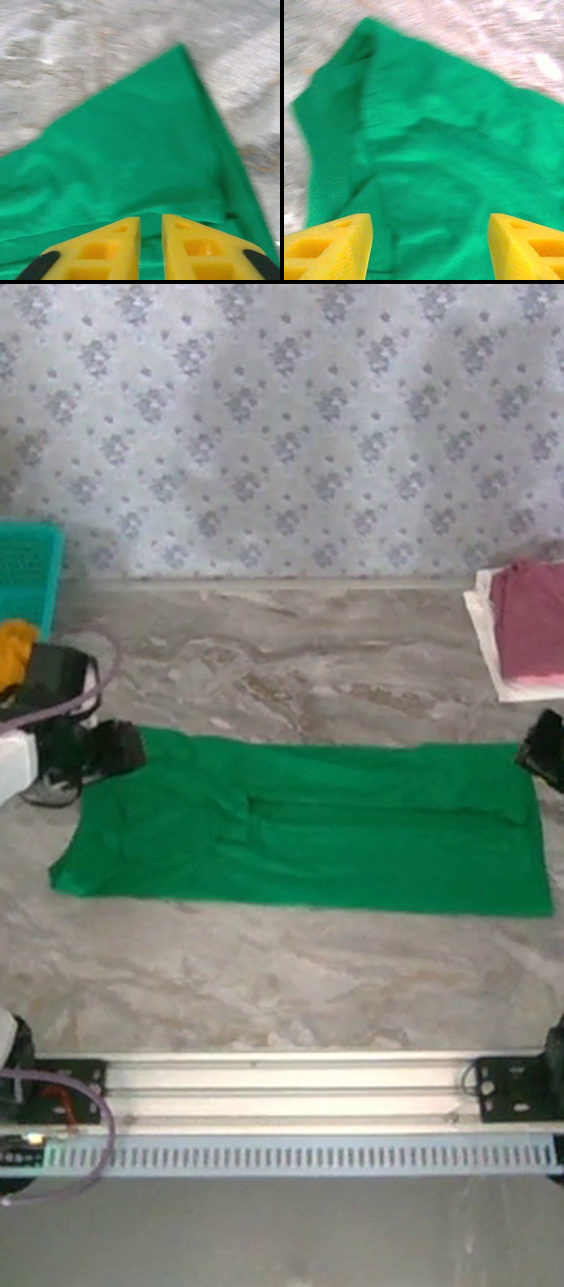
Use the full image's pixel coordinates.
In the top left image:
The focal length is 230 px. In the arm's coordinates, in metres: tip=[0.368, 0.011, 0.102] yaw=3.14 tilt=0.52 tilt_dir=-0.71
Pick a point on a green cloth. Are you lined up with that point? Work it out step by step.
Green cloth: pixel (137, 151)
Spot straight below the gripper: (196, 174)
Gap right in the image ≈ -0.049 m
Gap up in the image ≈ 0.015 m
Image right, in the arm's axes = (cos(yaw), sin(yaw)) = (cos(3.14), sin(3.14)) = (-1.000, 0.002)
Image up, in the arm's axes = (-sin(yaw), cos(yaw)) = (-0.002, -1.000)
Move = gap right × image right + gap up × image up = -0.049 × (-1.000, 0.002) + 0.015 × (-0.002, -1.000) = (0.049, -0.015) m
Goal = tip + move = (0.368, 0.011) + (0.049, -0.015) = (0.417, -0.004) m
Distance to move = √(0.049² + (-0.015)²) = 0.051 m
Lined up (within 0.02 m)? 0.051 ≥ 0.02, so no
